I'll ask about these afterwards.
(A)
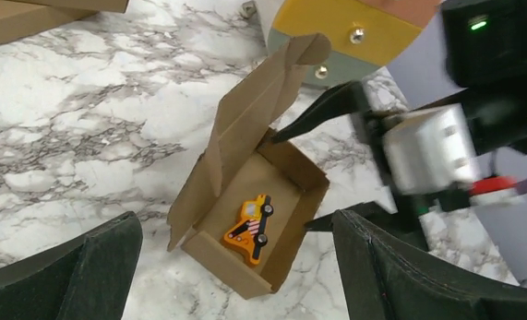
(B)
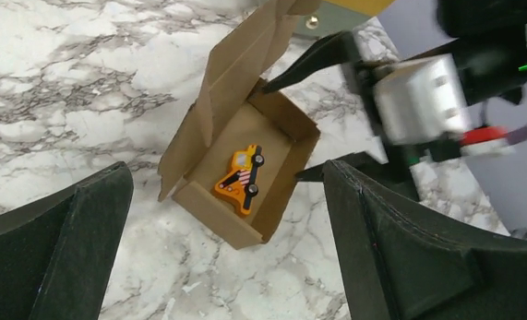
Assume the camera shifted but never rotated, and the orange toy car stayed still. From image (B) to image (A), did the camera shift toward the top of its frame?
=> yes
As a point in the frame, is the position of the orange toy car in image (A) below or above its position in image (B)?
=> below
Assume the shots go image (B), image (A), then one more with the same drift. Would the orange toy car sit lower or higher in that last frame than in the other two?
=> lower
